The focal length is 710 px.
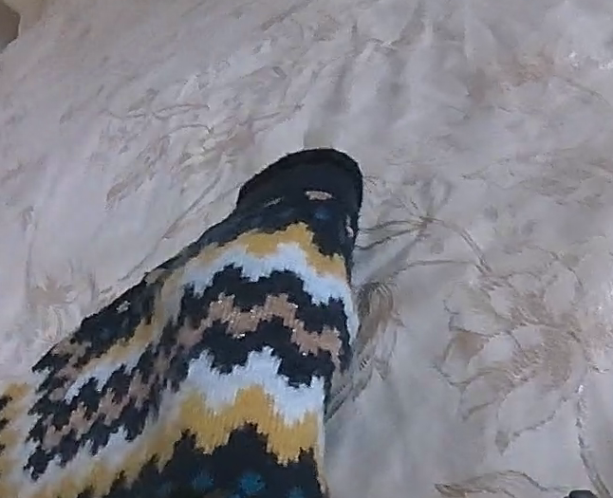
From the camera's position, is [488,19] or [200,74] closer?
[488,19]

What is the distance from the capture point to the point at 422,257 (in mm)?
253

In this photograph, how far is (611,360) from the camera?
0.178m

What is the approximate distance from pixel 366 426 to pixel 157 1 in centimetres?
76.2

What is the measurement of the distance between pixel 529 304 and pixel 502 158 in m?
0.081

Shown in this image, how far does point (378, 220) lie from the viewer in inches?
11.22

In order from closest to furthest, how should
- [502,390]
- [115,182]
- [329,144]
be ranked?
[502,390] → [329,144] → [115,182]

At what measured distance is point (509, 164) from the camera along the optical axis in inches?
10.44

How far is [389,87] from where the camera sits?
0.364 metres

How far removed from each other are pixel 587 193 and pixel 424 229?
63 mm

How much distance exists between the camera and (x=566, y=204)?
0.765ft

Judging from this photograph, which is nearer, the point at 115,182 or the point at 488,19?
the point at 488,19

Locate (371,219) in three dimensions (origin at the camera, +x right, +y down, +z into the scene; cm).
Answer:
(2.6, -1.2, 28.8)

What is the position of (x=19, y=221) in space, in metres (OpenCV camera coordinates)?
(-0.245, -0.029, 0.569)

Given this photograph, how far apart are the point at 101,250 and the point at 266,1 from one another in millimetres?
306

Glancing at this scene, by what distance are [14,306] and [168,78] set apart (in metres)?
0.244

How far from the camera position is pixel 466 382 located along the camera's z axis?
200 millimetres

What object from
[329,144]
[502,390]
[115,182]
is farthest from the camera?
[115,182]

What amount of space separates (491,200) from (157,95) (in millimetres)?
386

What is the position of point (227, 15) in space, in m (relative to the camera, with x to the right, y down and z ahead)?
(-0.079, -0.223, 0.646)

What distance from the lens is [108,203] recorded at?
46.8 centimetres

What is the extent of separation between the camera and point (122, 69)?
0.707 meters

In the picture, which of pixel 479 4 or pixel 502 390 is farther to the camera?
pixel 479 4
